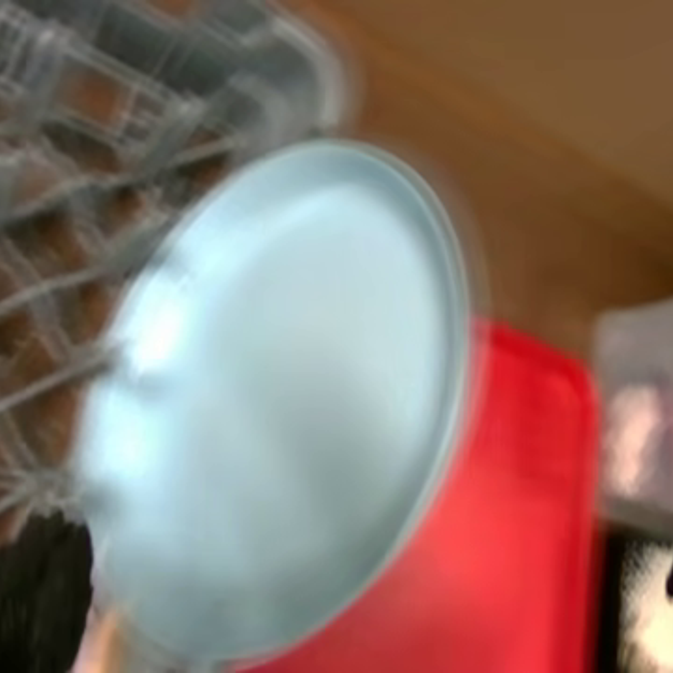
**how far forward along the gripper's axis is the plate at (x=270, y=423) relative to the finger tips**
Still 11.8 centimetres.

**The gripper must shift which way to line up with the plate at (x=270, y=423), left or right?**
Hmm, left.

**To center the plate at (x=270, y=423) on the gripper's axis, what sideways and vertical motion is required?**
Shift 4.3 centimetres left and 5.6 centimetres down.

